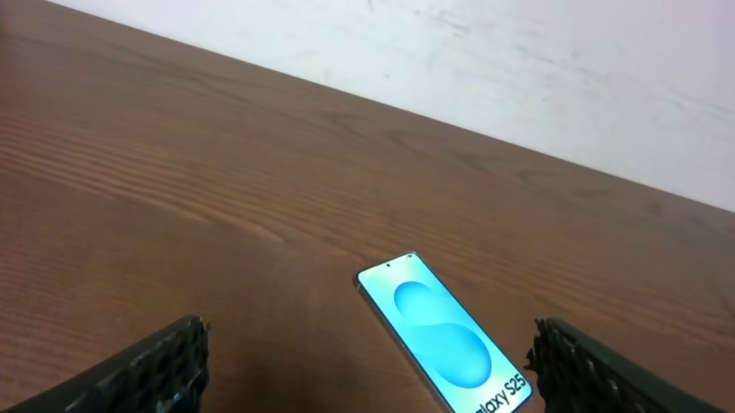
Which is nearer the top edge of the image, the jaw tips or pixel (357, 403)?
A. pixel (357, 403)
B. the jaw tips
B
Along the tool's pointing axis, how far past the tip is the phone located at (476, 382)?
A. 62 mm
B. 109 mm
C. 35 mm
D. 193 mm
B
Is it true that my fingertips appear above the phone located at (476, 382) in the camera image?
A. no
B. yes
B
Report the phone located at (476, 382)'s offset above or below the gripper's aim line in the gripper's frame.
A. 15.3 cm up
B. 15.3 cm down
B
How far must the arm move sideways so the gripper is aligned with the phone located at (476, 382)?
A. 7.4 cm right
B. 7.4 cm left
A
